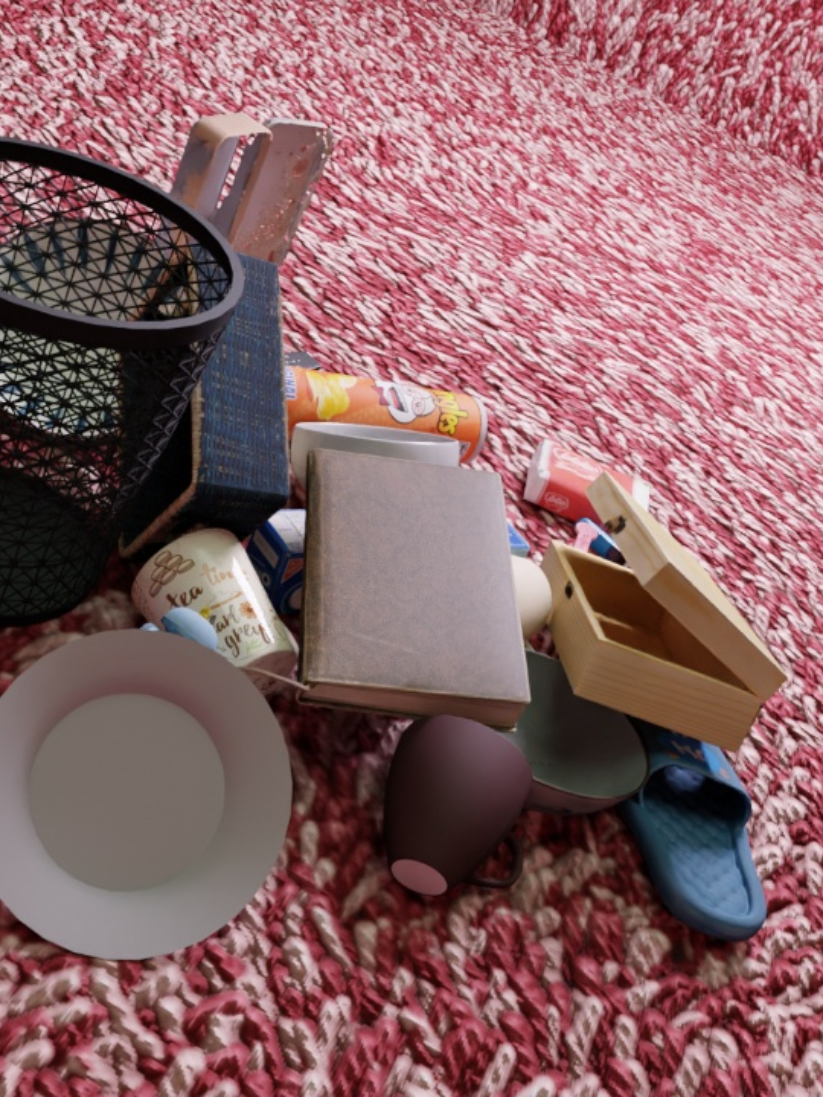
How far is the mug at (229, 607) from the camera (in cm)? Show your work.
Opposite edges: (178, 537), (264, 694)
Actual size ≈ 12.0 cm
Apparent size = √((264 - 178)² + (694 - 537)²) = 179 px
Focal length ≈ 1400 px
Depth = focal length · actual size / apparent size = 1400 · 12.0 / 179 = 93.9 cm
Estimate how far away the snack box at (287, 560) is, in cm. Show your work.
Opposite edges: (263, 584), (508, 521)
Actual size ≈ 19.3 cm
Apparent size = √((508 - 263)² + (584 - 521)²) = 253 px
Depth = focal length · actual size / apparent size = 1400 · 19.3 / 253 = 106.8 cm
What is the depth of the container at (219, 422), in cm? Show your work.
Opposite edges: (274, 263), (137, 561)
Actual size ≈ 22.9 cm
Apparent size = √((274 - 137)² + (561 - 263)²) = 328 px
Depth = focal length · actual size / apparent size = 1400 · 22.9 / 328 = 97.7 cm
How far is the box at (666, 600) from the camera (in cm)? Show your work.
Opposite edges: (550, 547), (748, 736)
Actual size ≈ 20.3 cm
Apparent size = √((748 - 550)² + (736 - 547)²) = 274 px
Depth = focal length · actual size / apparent size = 1400 · 20.3 / 274 = 103.7 cm
